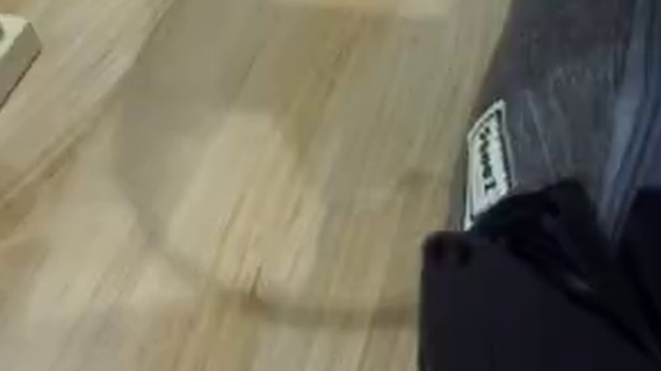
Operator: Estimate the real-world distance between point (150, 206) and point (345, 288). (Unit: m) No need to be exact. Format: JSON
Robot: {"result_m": 0.07}
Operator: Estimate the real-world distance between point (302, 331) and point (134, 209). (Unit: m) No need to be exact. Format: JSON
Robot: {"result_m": 0.07}
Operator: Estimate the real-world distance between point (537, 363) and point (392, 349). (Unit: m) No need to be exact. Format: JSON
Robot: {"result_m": 0.14}
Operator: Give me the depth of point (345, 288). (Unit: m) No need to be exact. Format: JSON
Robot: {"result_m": 0.27}
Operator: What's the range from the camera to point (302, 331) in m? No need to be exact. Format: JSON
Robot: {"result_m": 0.26}
